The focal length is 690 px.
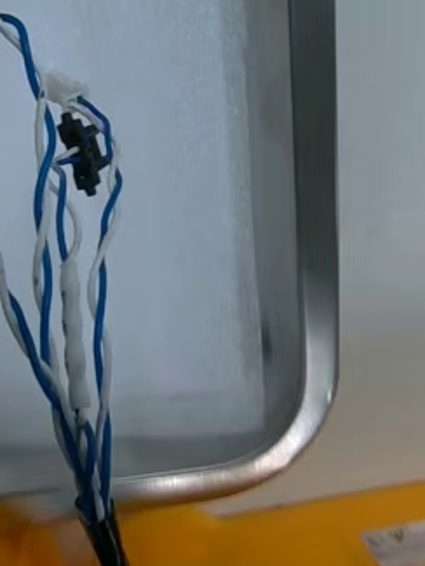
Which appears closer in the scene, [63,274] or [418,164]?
[63,274]

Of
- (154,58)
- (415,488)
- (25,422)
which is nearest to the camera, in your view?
(154,58)

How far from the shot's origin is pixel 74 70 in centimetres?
18.8

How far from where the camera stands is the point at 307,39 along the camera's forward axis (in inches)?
6.79

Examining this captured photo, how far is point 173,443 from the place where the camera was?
0.702 feet

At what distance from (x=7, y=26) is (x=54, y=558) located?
0.172 metres

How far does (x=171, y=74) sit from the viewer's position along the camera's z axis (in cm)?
19.4

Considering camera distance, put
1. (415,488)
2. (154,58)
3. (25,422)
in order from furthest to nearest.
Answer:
1. (415,488)
2. (25,422)
3. (154,58)

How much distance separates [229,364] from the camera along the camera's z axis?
0.222 metres

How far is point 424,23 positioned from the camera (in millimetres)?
211

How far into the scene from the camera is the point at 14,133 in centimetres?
19.0

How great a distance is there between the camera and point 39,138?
186mm

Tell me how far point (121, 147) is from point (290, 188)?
50 millimetres

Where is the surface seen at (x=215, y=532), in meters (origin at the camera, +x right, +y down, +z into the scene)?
(0.001, 0.086, 0.241)

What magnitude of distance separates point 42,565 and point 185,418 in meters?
0.070

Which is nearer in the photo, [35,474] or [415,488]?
[35,474]

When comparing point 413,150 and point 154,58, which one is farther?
point 413,150

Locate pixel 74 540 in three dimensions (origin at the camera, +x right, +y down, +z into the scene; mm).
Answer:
(-48, 90, 238)

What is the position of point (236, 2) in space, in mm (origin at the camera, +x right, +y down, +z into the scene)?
(6, -79, 192)

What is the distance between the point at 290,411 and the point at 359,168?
0.259ft

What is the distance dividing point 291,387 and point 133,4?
11.8 centimetres

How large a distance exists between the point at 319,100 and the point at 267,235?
0.044 meters

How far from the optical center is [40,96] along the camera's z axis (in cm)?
18.6
